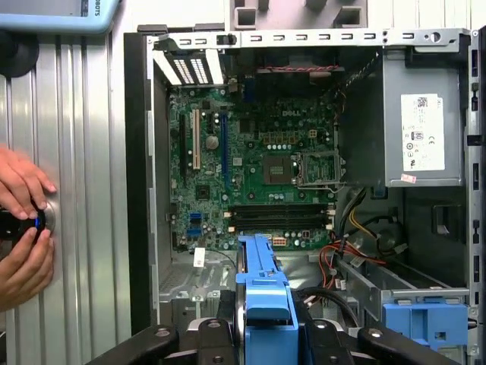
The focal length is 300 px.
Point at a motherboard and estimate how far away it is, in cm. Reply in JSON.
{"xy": [257, 166], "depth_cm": 44.4}
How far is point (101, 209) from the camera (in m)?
0.47
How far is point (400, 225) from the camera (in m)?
0.45
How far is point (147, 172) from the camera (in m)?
0.29
